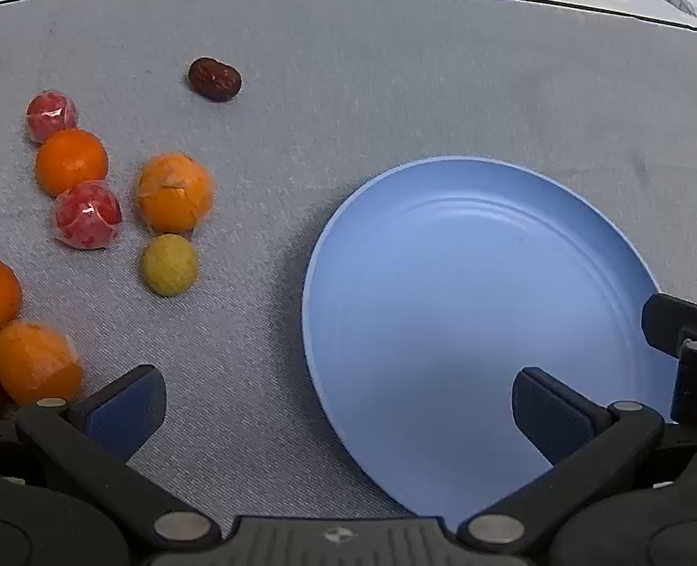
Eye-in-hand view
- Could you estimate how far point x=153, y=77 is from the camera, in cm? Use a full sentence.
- Measured from the camera, point x=153, y=77 is 29.4 centimetres away.
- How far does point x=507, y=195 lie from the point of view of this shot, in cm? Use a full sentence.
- Point x=507, y=195 has a depth from the camera of 28.4 centimetres.
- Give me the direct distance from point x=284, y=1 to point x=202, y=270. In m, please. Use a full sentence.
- Point x=202, y=270 lies at a distance from point x=284, y=1 of about 0.232 metres.
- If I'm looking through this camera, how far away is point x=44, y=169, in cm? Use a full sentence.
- Measured from the camera, point x=44, y=169 is 22.6 centimetres away.
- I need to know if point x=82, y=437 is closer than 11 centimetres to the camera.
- Yes
